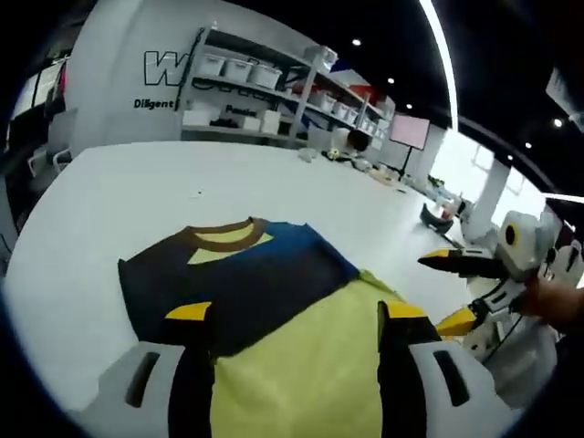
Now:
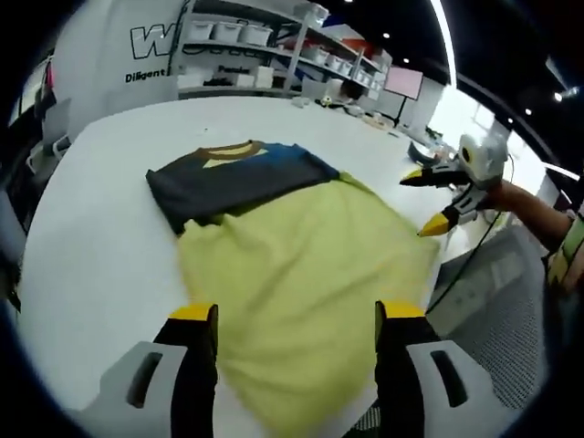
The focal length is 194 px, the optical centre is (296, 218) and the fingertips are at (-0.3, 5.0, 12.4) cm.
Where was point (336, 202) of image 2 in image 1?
[356, 317]
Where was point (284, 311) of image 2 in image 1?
out of view
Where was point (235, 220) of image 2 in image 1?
[232, 363]
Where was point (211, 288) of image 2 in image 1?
out of view
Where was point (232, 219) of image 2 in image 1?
[228, 363]
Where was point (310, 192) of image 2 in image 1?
[325, 307]
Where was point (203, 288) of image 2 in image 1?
out of view
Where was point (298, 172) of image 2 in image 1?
[310, 274]
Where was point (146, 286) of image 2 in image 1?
out of view
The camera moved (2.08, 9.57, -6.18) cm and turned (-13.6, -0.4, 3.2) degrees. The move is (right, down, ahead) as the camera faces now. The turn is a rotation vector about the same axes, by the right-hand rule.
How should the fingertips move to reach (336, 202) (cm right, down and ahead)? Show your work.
In image 1: (356, 317)
Lens distortion: too large to triangulate
Estimated depth ≈ 30.9 cm
Right of the camera = (x − centre x) × depth ÷ focal length = (336 − 296) × 30.9 ÷ 194 = 6.4 cm
Down from the camera = (y − centre y) × depth ÷ focal length = (202 − 218) × 30.9 ÷ 194 = -2.5 cm
From the fingertips = (right, down, depth) − fingertips = (6.4, -2.5, 30.9) − (-0.3, 5.0, 12.4) = (6.7, -7.5, 18.5) cm
If I closed now, would that point be between the fingertips? no
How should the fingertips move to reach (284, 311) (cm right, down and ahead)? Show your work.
In image 1: out of view, so can't triangulate
Estimated depth ≈ 15.8 cm
Right of the camera ≈ -1.1 cm
Down from the camera ≈ 8.3 cm
From the fingertips = (right, down, depth) − fingertips = (-1.1, 8.3, 15.8) − (-0.3, 5.0, 12.4) = (-0.8, 3.3, 3.4) cm
If I closed now, would that point be between the fingertips? no
